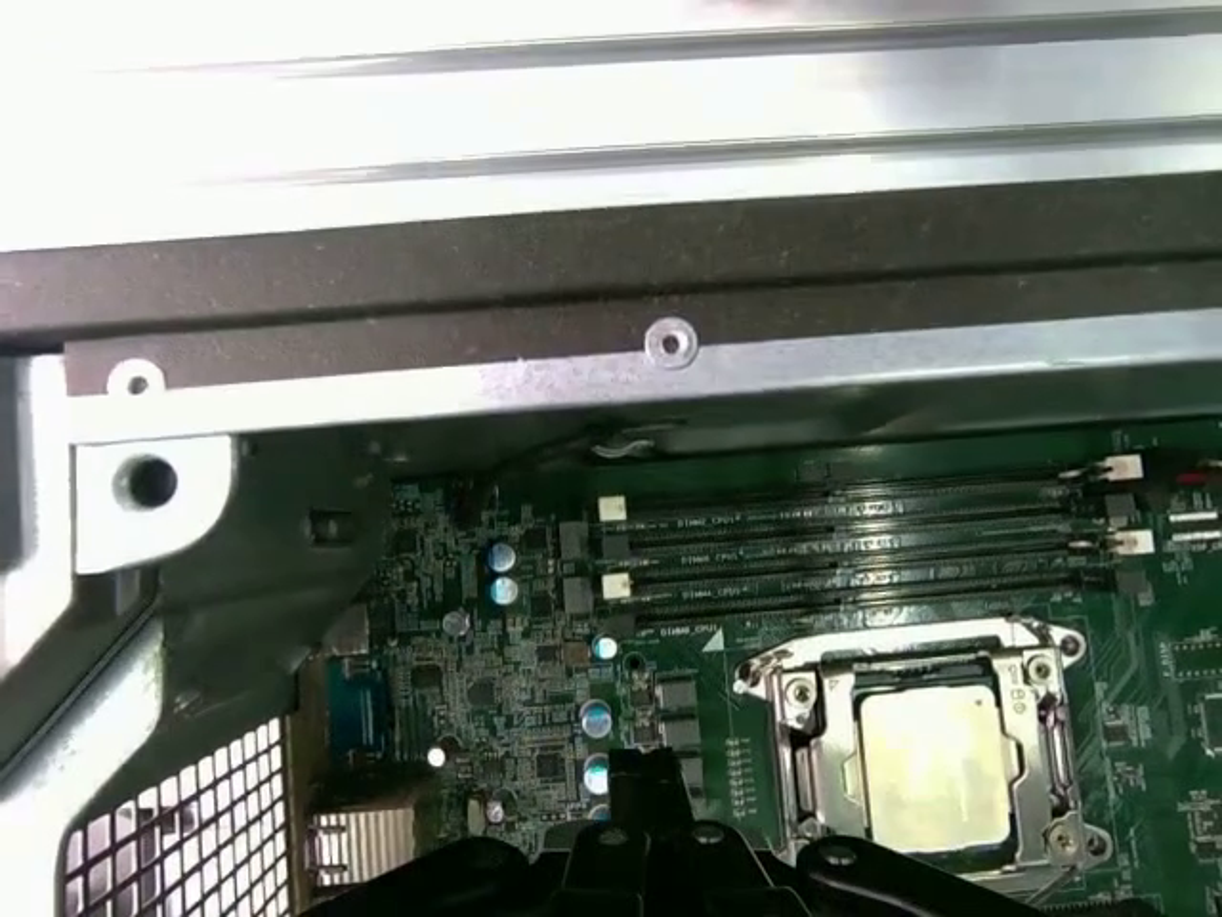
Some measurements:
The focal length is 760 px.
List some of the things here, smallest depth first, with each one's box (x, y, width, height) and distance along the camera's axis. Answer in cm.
1. silver cylindrical capacitor: [579, 699, 34, 40]; 20.3 cm
2. silver cylindrical capacitor: [582, 753, 27, 44]; 20.5 cm
3. metal CPU socket bracket: [733, 617, 380, 279]; 20.6 cm
4. silver cylindrical capacitor: [489, 577, 30, 31]; 20.6 cm
5. silver cylindrical capacitor: [487, 543, 30, 30]; 20.7 cm
6. silver cylindrical capacitor: [441, 609, 31, 29]; 21.2 cm
7. green motherboard: [328, 420, 894, 497]; 21.4 cm

